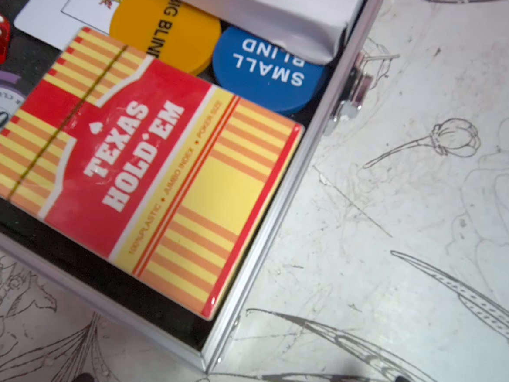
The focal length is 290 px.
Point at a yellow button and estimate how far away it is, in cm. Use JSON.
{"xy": [159, 25], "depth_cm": 12.4}
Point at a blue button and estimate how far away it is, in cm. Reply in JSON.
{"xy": [258, 72], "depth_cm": 11.3}
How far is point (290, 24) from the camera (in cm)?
10.9
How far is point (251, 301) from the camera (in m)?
0.115
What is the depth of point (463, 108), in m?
0.136
